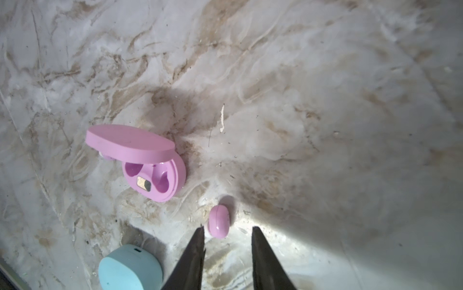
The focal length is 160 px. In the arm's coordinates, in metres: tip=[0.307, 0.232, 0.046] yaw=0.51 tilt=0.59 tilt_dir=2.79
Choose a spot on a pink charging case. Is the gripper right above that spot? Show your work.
Pink charging case: at (158, 184)
Where the gripper would land: (241, 214)
Gap right in the picture ≈ -0.063 m
Gap up in the picture ≈ 0.019 m
Picture right, in the arm's axes = (cos(yaw), sin(yaw)) = (cos(0.51), sin(0.51)) = (0.873, 0.488)
Picture up, in the arm's axes = (-sin(yaw), cos(yaw)) = (-0.488, 0.873)
Move = gap right × picture right + gap up × picture up = -0.063 × (0.873, 0.488) + 0.019 × (-0.488, 0.873) = (-0.064, -0.014) m
Target = tip + move = (0.307, 0.232) + (-0.064, -0.014) = (0.243, 0.218) m
Length of the move = √((-0.064)² + (-0.014)²) = 0.066 m
Lined up (within 0.02 m)? 0.066 ≥ 0.02, so no
